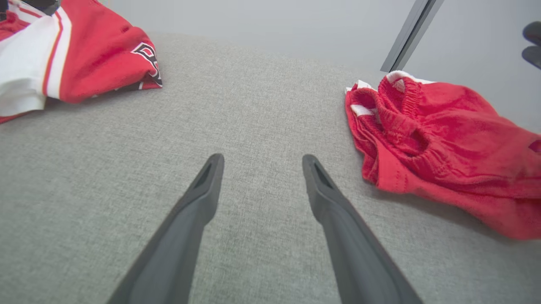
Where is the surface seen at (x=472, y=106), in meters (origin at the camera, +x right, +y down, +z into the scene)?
(0.203, -0.040, 0.198)

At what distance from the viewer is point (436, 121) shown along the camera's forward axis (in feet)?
0.59

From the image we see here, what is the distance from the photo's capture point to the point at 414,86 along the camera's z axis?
19.2 cm

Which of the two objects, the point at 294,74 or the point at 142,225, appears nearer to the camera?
the point at 142,225

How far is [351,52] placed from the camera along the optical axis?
616mm

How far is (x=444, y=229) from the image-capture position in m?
0.15

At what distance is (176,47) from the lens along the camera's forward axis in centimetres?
32.1

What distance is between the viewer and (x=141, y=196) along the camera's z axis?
144 mm

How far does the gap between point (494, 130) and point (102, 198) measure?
294 millimetres

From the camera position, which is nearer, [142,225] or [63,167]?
[142,225]

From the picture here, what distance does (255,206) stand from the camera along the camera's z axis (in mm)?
148

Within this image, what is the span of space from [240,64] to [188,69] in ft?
0.24

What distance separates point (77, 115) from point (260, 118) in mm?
178

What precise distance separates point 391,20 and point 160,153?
657mm

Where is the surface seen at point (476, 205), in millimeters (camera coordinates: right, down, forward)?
(142, 41, 136)

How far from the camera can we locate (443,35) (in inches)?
21.25

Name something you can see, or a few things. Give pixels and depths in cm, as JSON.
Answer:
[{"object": "garment", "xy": [435, 139], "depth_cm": 15.0}]

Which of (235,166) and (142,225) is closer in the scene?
(142,225)
